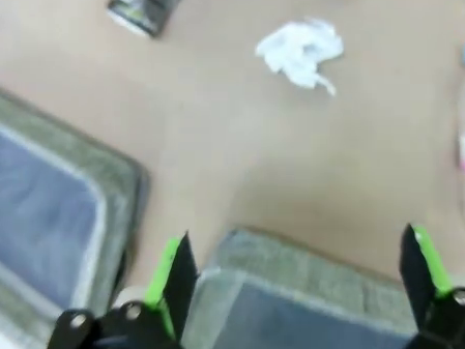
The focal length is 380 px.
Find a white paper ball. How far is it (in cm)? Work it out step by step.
Location: (300, 52)
Opposite edges: (292, 82), (307, 20)
Size in the image = sqrt((307 - 292)^2 + (82 - 20)^2) = 64 px
True size: about 5.3 cm
Distance = focal length * true size / size in the image = 380 * 5.3 / 64 = 31.5 cm
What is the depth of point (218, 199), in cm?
33.7
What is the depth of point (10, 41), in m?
0.34
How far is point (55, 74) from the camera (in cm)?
33.9
